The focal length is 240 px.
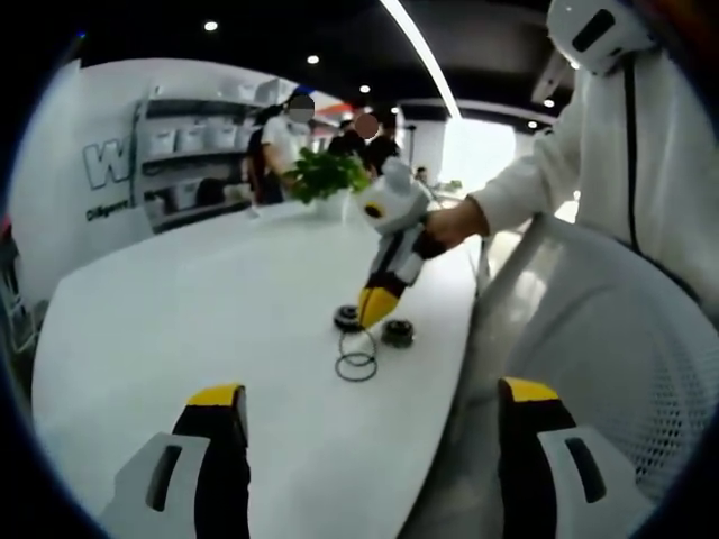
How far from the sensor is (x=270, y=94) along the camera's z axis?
194.0cm

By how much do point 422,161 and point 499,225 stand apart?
521.1 cm

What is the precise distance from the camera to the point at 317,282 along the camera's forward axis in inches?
16.81

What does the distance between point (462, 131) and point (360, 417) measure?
18.171 feet

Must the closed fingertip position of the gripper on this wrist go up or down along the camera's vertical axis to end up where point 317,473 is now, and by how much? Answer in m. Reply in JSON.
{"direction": "down", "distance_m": 0.090}

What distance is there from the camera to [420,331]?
0.308m

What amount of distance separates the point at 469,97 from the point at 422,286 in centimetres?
472.2

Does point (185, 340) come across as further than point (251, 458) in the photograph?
Yes

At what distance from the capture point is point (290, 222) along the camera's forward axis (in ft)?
2.957

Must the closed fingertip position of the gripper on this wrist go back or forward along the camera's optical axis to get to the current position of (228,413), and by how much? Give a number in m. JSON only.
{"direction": "back", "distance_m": 0.045}

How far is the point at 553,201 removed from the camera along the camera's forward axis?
0.277m

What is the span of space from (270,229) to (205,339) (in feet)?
2.012

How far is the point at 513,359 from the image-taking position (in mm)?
215

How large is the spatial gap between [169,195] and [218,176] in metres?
0.706

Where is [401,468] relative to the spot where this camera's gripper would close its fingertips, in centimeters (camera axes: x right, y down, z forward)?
(2.3, 9.0, 2.3)

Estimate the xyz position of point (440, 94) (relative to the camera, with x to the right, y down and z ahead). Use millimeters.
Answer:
(1418, -3475, 3449)

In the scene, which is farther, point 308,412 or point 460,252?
point 460,252

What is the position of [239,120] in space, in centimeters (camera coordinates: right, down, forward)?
(-149.6, -182.8, 207.7)

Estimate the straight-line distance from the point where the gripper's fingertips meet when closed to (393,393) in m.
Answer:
0.114

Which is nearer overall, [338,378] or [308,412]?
[308,412]

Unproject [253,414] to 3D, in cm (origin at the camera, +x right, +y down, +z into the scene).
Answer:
(-10.3, 12.6, 17.2)

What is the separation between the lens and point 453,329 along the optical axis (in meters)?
0.312

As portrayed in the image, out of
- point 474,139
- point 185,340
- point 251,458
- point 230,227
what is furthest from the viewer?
point 474,139

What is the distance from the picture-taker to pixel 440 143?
4480 millimetres

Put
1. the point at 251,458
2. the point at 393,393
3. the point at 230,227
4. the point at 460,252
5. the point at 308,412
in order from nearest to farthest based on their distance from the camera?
1. the point at 251,458
2. the point at 308,412
3. the point at 393,393
4. the point at 460,252
5. the point at 230,227

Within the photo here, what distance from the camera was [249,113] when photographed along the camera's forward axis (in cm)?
200.7

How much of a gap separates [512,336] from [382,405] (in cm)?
17.7
